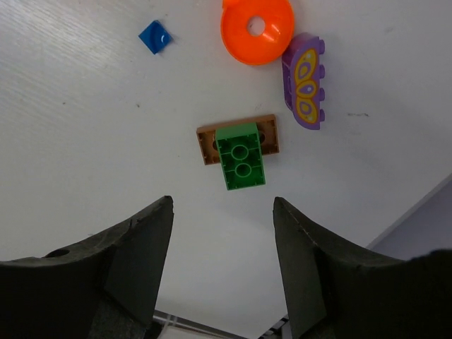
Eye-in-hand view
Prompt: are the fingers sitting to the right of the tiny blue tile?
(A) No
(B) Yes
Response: B

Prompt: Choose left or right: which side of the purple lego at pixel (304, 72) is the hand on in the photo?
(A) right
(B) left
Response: B

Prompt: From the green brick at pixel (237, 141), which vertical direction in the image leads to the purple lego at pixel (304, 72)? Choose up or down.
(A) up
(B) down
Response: A

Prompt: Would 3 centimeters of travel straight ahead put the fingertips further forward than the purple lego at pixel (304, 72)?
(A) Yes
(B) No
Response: B

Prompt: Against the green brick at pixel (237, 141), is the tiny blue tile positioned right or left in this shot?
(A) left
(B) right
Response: A

